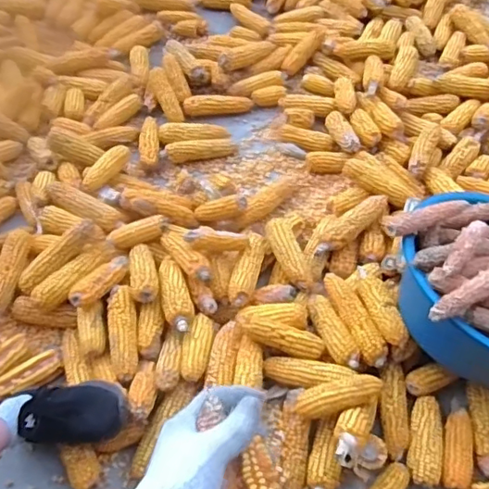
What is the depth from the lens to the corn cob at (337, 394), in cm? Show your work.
Opposite edges: (292, 410), (382, 382)
True span across the view ≈ 14.7 cm
Apparent span = √((382 − 292)² + (410 − 382)²) = 94 px
Focal length ≈ 540 px
Distance from the camera = focal length × true span ÷ apparent span = 540 × 14.7 ÷ 94 = 84.4 cm
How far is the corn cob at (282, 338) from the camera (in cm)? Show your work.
Opposite edges: (240, 323), (325, 350)
True span across the view ≈ 15.0 cm
Apparent span = √((325 − 240)² + (350 − 323)²) = 89 px
Distance from the camera = focal length × true span ÷ apparent span = 540 × 15.0 ÷ 89 = 91.0 cm
